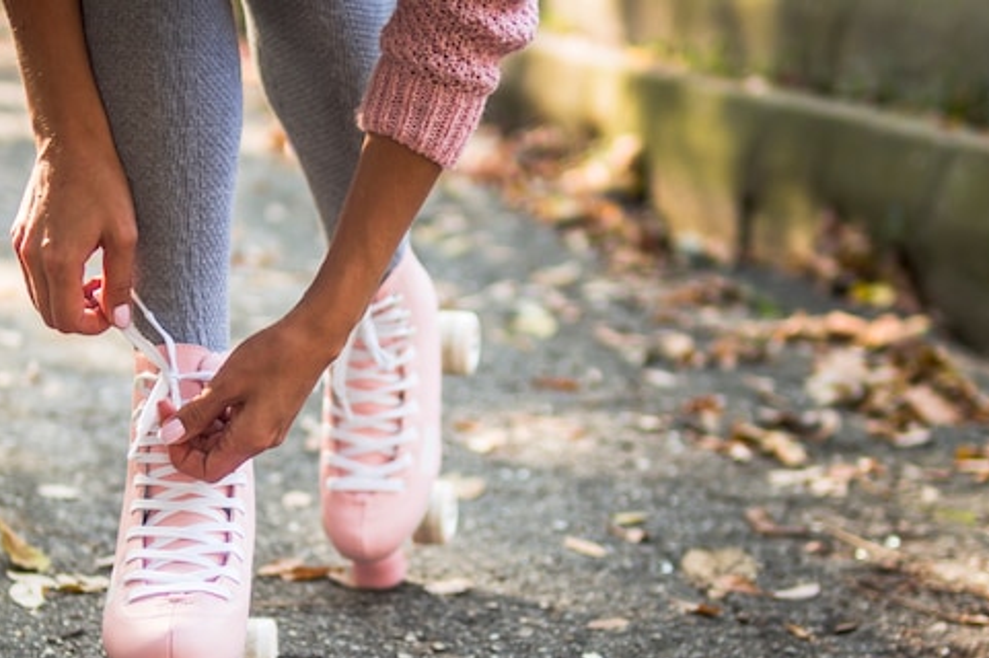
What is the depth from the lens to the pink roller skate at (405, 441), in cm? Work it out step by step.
Edges: (412, 252), (369, 589)
Actual size across the view ≈ 37.0 cm
Size in pixels = √((412 − 369)² + (589 − 252)²) = 340 px
Focal length ≈ 1430 px
Depth = focal length × actual size ÷ size in pixels = 1430 × 37.0 ÷ 340 = 155.6 cm
